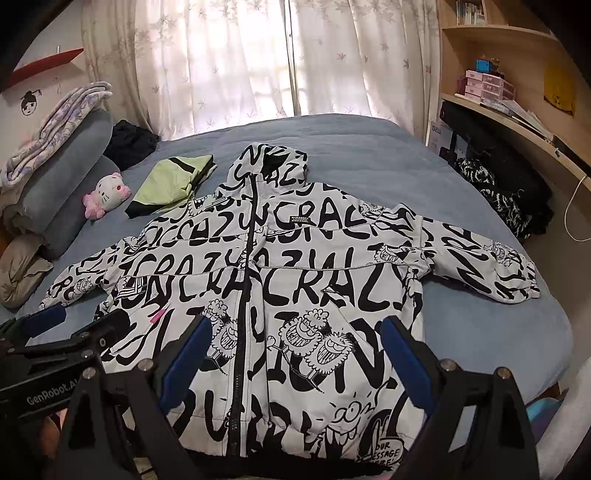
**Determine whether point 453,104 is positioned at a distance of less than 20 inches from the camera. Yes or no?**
No

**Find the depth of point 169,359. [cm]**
7.3 centimetres

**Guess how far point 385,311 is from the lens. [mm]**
297 millimetres

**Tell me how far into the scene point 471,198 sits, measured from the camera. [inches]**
20.5 inches

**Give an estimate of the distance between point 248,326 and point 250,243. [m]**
0.193 metres

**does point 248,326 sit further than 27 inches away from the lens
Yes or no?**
No

